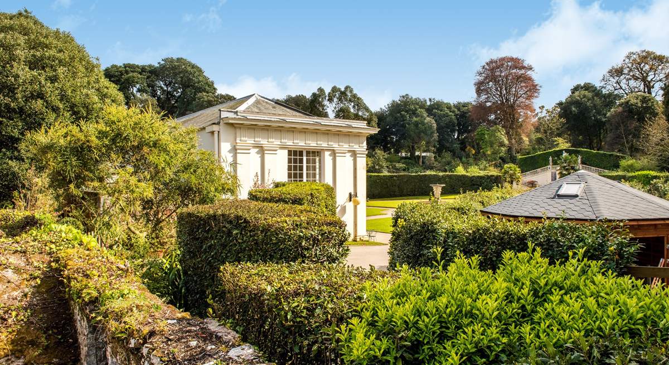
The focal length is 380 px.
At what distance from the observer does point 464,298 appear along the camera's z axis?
6.73 feet

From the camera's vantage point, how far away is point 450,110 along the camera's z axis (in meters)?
60.1

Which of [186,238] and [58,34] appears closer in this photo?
[186,238]

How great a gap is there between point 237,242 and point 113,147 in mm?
4841

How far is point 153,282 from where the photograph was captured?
20.5 ft

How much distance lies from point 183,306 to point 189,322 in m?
3.30

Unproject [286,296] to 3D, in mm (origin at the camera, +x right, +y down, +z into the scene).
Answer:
(-334, 788, 2648)

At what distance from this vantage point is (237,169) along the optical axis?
13016 mm

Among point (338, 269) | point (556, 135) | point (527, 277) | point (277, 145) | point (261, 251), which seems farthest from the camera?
point (556, 135)

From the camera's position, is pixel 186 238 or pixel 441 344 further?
pixel 186 238

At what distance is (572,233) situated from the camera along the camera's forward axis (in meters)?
4.65

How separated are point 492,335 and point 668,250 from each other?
6.77 m

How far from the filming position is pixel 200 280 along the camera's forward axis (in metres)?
5.77

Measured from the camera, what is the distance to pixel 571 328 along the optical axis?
1.80 m

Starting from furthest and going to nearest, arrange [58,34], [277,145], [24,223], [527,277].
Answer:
[58,34] > [277,145] > [24,223] > [527,277]

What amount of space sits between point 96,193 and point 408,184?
1272 inches

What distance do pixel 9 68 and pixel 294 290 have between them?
17.1m

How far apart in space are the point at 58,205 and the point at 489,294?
10.8 m

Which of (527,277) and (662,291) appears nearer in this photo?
(662,291)

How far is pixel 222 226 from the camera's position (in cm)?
552

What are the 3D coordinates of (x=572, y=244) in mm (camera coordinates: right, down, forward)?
(2807, 729, 4500)

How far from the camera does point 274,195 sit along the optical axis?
917cm

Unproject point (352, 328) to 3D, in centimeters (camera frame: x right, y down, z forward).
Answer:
(10, 84, 220)
